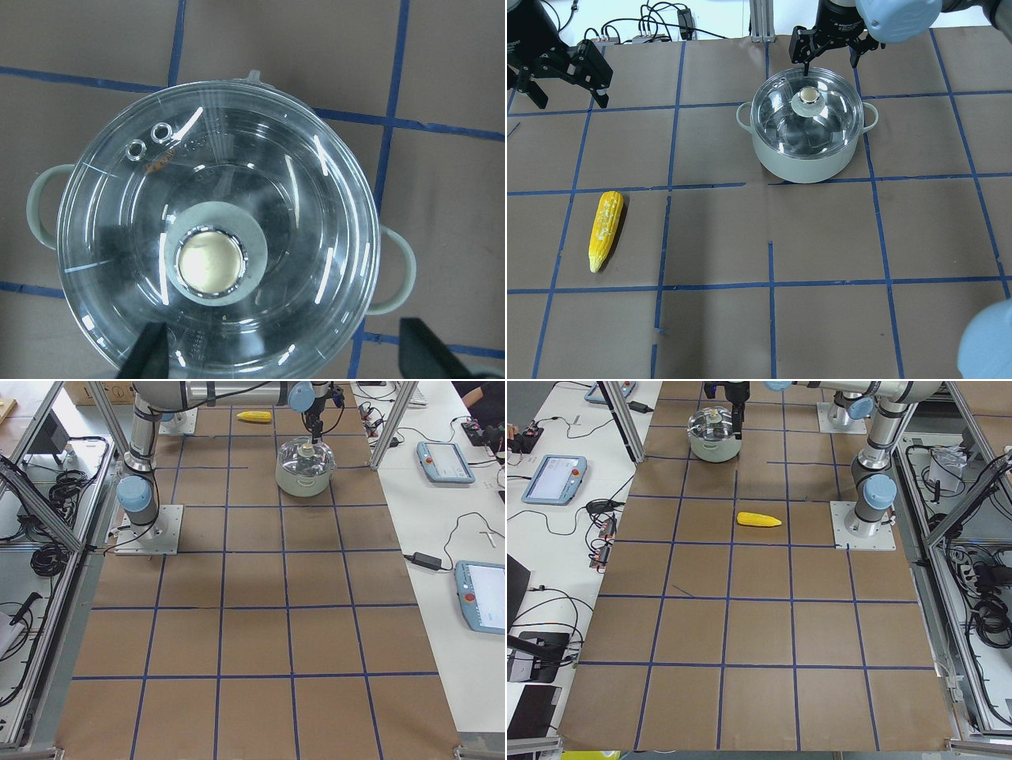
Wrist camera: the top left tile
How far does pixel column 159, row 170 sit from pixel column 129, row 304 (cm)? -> 10.7 cm
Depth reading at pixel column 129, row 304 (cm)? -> 29.5 cm
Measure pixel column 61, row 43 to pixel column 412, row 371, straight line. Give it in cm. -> 43.1 cm
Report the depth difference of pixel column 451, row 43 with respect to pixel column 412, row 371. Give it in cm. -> 26.5 cm
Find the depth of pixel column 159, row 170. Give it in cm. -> 29.7 cm
